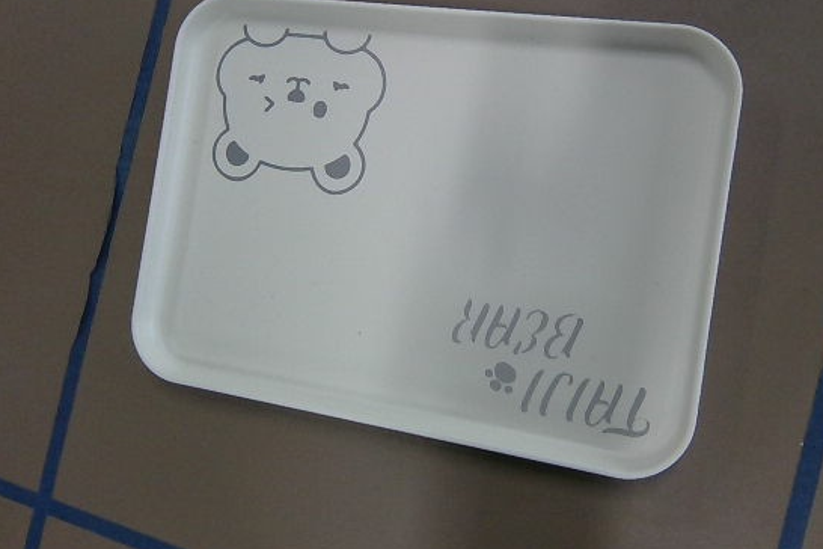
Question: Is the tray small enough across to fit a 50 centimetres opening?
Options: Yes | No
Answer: Yes

